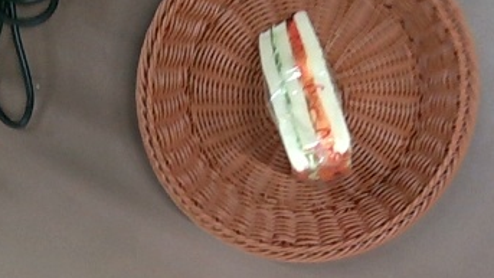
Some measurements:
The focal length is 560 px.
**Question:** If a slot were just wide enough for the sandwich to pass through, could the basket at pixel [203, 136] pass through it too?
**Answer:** No.

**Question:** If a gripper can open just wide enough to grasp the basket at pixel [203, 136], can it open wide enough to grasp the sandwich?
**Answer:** Yes.

